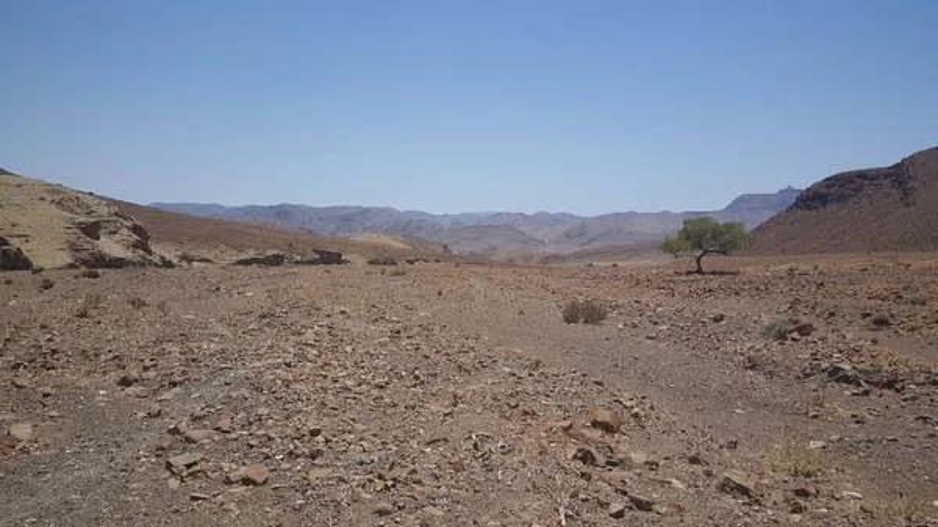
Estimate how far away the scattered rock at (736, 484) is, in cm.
584.0
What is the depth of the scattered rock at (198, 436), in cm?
635.9
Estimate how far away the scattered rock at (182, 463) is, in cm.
577.3
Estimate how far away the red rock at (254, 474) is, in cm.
548.8
